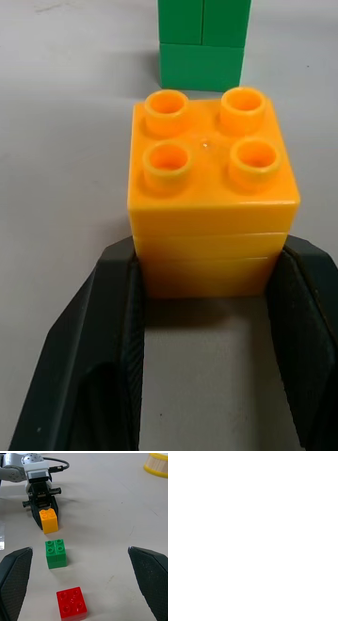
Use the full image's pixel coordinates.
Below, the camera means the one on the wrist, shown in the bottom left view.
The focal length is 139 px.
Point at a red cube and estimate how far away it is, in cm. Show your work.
Position in the image: (72, 604)
Endpoints: (59, 608), (84, 602)
Span in the image = √((84 − 59)² + (608 − 602)²) = 26 px
Real span ≈ 3.1 cm
Distance = focal length × real span / span in the image = 139 × 3.1 / 26 = 16.6 cm
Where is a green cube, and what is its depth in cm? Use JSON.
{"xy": [54, 554], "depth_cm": 21.2}
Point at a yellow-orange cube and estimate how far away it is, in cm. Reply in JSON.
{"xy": [48, 520], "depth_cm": 27.2}
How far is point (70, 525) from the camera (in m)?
0.308
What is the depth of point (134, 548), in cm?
9.3
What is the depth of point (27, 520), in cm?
32.4
